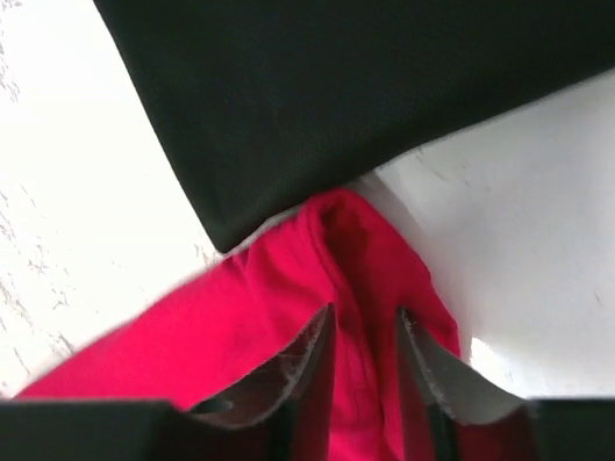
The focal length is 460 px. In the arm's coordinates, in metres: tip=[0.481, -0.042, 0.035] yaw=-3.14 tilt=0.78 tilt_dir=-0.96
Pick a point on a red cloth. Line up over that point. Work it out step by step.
Red cloth: at (337, 254)
Where the gripper would land: (365, 317)
Gap right in the image ≈ -0.010 m
Gap up in the image ≈ 0.021 m
Image right, in the arm's axes = (cos(yaw), sin(yaw)) = (cos(-3.14), sin(-3.14)) = (-1.000, -0.002)
Image up, in the arm's axes = (-sin(yaw), cos(yaw)) = (0.002, -1.000)
Move = gap right * image right + gap up * image up = -0.010 * (-1.000, -0.002) + 0.021 * (0.002, -1.000) = (0.010, -0.021) m
Goal = tip + move = (0.481, -0.042) + (0.010, -0.021) = (0.491, -0.063) m
Distance to move = sqrt(0.010^2 + (-0.021)^2) = 0.023 m
Lined up before moving (within 0.02 m)? 0.023 >= 0.02, so no
